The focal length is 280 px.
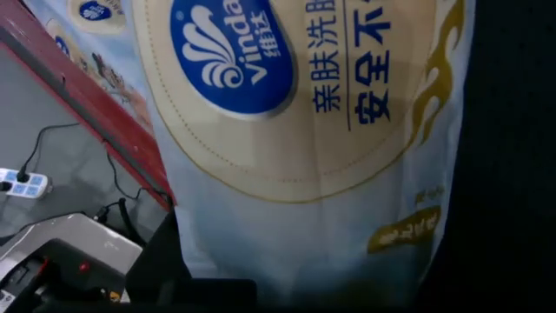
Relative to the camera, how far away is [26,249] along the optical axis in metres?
0.883

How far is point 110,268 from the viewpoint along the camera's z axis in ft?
2.963

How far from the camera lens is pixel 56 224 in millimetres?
930

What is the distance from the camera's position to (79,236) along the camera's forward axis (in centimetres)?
92.1

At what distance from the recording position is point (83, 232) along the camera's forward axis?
3.040 ft

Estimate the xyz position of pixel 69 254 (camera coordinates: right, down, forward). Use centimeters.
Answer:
(-64.9, 30.8, 90.1)

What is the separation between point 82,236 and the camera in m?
0.922

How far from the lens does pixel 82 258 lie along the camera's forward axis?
2.960ft

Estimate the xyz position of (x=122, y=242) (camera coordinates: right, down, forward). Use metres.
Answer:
(-0.497, 0.279, 0.932)

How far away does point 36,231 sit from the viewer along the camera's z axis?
912 mm

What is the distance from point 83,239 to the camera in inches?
36.16
